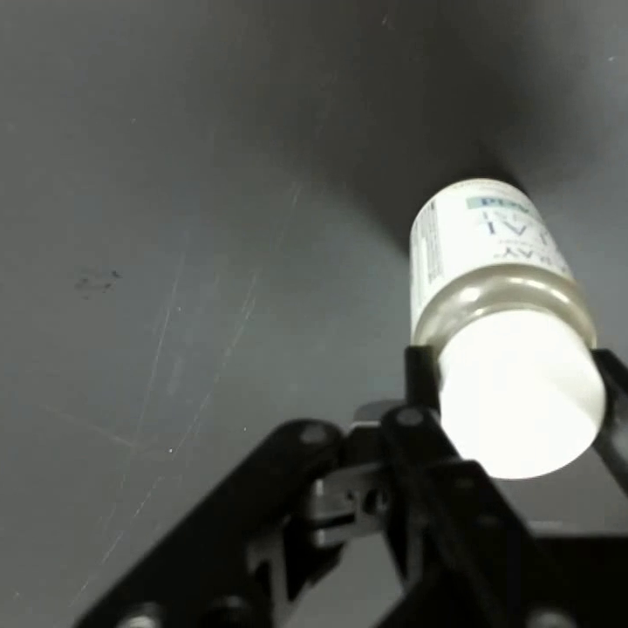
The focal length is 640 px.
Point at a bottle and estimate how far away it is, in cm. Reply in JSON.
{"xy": [501, 319], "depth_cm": 14.9}
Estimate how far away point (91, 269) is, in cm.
25.4
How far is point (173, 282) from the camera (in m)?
0.257
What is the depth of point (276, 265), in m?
0.254
